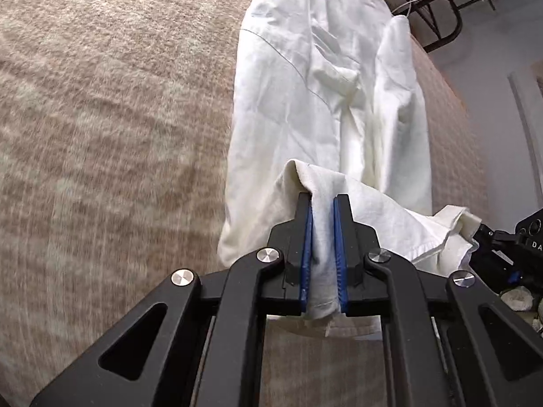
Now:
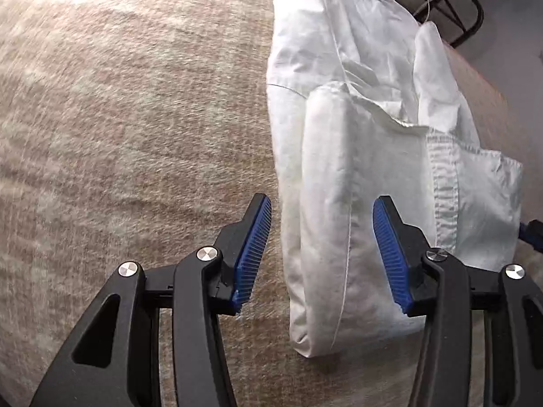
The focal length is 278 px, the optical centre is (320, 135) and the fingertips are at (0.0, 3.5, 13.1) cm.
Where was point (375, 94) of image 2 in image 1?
[335, 59]
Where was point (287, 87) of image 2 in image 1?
[258, 34]
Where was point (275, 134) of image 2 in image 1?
[238, 70]
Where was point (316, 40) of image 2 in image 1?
[292, 2]
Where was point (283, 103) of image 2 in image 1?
[251, 45]
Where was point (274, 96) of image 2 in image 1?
[244, 39]
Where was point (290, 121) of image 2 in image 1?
[254, 61]
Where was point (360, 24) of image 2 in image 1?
out of view
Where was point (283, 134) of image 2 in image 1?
[246, 70]
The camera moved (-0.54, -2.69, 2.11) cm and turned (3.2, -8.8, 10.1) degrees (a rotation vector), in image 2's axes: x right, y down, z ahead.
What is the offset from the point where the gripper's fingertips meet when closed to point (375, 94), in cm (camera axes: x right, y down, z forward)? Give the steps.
Same point in image 1: (335, 59)
Lens distortion: small
Without the rotation = (335, 59) rotated by (-3.2, 8.8, -10.1) degrees = (365, 69)
Shift in y = 69 - 94 = -25 px
Pixels from centre = 69 - 135 = -66 px
Depth = (focal length * move down - pixels from centre * move ahead) / shift = (278 * (-2.69) - (-66) * 2.11) / (-25) = (-747.82 - (-139.26)) / (-25) = -608.56 / (-25) = 24.3 cm
Right of the camera ≈ 5.0 cm
Down from the camera ≈ -3.7 cm
Offset = (right, down, depth) - fingertips = (5.0, -3.7, 24.3) - (0.0, 3.5, 13.1) = (5.0, -7.2, 11.2) cm
Would closing now pinch that exact spot? no
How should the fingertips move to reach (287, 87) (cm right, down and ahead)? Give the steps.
Same point in image 1: (258, 34)
Lens distortion: too large to triangulate
Depth by eye ≈ 18.7 cm
Right of the camera = (x - centre x) * depth / focal length = (287 - 320) * 18.7 / 278 = -2.2 cm
Down from the camera = (y - centre y) * depth / focal length = (87 - 135) * 18.7 / 278 = -3.2 cm
Offset = (right, down, depth) - fingertips = (-2.2, -3.2, 18.7) - (0.0, 3.5, 13.1) = (-2.2, -6.7, 5.6) cm
Would closing now pinch that exact spot? no
